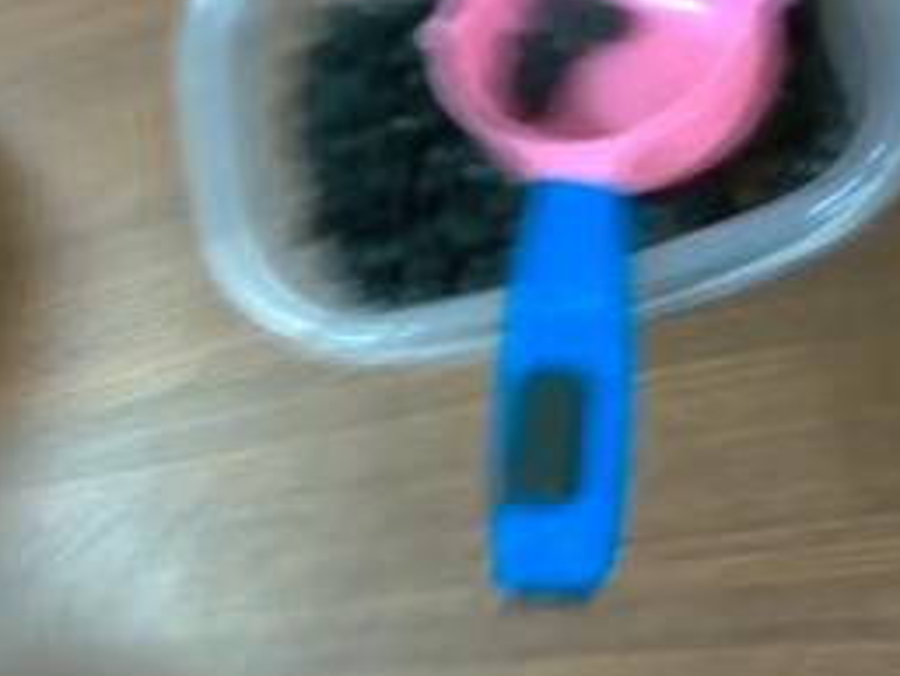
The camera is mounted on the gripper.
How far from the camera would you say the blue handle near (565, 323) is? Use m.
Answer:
0.215m
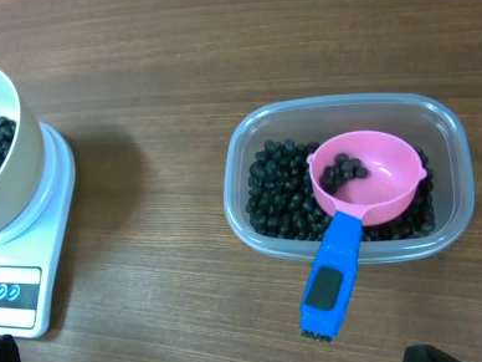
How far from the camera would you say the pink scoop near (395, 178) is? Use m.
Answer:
0.299m
